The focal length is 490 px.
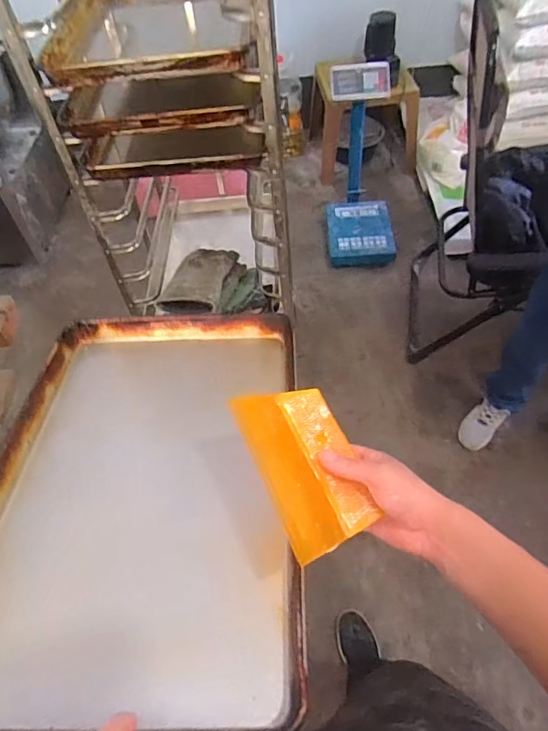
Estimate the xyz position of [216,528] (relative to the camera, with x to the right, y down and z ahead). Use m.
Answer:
(-0.074, 0.210, 0.628)

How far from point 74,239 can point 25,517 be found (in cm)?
232.1

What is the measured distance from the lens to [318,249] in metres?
2.48

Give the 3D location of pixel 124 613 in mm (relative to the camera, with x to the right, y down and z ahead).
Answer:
(-178, 295, 579)

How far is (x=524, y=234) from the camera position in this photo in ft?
5.16

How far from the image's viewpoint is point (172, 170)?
3.397 ft

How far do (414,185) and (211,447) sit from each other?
2.40 metres

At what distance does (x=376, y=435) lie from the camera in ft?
6.02

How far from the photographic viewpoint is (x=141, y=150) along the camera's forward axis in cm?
131.7

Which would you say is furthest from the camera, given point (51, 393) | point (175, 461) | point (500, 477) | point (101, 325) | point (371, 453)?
point (500, 477)

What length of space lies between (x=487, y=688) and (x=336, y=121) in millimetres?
2470

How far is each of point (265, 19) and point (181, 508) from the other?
795 millimetres

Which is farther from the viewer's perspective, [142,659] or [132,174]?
[132,174]

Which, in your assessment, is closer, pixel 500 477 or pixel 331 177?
pixel 500 477

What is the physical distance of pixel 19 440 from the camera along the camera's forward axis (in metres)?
0.69

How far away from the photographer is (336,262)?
2.38 meters

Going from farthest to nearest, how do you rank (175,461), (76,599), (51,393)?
(51,393) → (175,461) → (76,599)

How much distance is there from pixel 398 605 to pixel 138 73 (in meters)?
1.50

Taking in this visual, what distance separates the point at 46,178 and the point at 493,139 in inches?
83.45

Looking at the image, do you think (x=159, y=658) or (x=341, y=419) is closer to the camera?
(x=159, y=658)

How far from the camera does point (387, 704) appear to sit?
2.020ft

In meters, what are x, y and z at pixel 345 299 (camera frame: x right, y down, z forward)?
(0.322, -0.297, 2.177)

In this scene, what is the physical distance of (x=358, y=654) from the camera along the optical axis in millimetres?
1312
